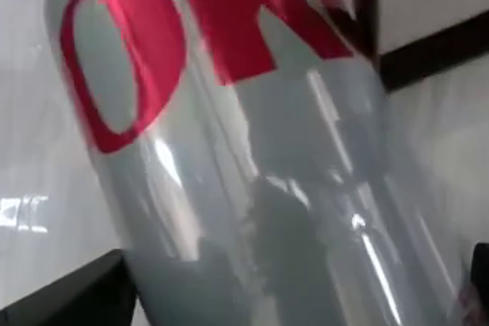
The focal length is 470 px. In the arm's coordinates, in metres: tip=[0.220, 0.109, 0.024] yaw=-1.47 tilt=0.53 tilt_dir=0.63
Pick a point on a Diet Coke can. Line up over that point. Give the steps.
Diet Coke can: pixel (316, 315)
Spot straight below the gripper: (306, 276)
Offset right in the picture ~ 0.008 m
Offset up in the picture ~ -0.004 m
Picture right, in the arm's axes = (cos(yaw), sin(yaw)) = (cos(-1.47), sin(-1.47)) = (0.101, -0.995)
Picture up, in the arm's axes = (-sin(yaw), cos(yaw)) = (0.995, 0.101)
Move = offset right * picture right + offset up * picture up = 0.008 * (0.101, -0.995) + (-0.004) * (0.995, 0.101) = (-0.003, -0.008) m
Goal = tip + move = (0.220, 0.109) + (-0.003, -0.008) = (0.217, 0.101) m
Length of the move = sqrt((-0.003)**2 + (-0.008)**2) = 0.009 m
Lined up before the move (within 0.02 m)? 0.009 < 0.02, so yes
